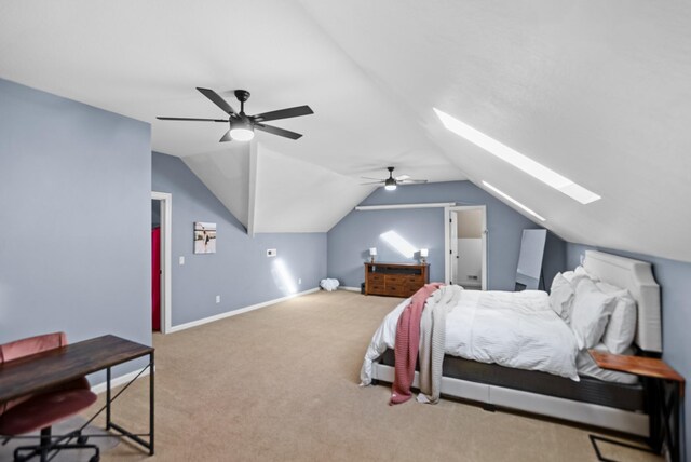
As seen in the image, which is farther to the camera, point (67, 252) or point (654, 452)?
point (67, 252)

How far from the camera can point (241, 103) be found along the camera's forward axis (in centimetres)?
265

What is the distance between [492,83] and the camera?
1.28 m

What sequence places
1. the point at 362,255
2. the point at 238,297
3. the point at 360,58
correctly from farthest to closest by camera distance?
1. the point at 362,255
2. the point at 238,297
3. the point at 360,58

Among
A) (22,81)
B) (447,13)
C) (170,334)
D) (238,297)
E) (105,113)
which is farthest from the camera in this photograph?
(238,297)

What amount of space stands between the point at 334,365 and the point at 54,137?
132 inches

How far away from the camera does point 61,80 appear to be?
2.42 m

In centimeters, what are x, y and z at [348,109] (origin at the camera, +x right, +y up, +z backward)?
(3, 116, -301)

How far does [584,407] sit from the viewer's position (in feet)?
7.73

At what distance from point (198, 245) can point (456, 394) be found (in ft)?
13.6

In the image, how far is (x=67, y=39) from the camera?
1.92 metres

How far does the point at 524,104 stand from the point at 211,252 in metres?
4.94

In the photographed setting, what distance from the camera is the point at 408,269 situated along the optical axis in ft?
23.0

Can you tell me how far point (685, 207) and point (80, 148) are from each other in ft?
13.3

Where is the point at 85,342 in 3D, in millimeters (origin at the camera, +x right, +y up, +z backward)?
(-1846, -794, -2234)

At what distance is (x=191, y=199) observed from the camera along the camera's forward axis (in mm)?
4883

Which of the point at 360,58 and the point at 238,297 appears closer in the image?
the point at 360,58

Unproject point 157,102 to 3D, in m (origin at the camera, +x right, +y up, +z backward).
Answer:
(-1.69, 1.15, -2.81)

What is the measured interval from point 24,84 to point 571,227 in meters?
5.20

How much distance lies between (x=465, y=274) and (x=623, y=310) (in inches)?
245

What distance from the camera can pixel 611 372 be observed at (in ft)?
7.64

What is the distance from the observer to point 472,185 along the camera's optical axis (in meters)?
6.77

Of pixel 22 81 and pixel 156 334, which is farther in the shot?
pixel 156 334
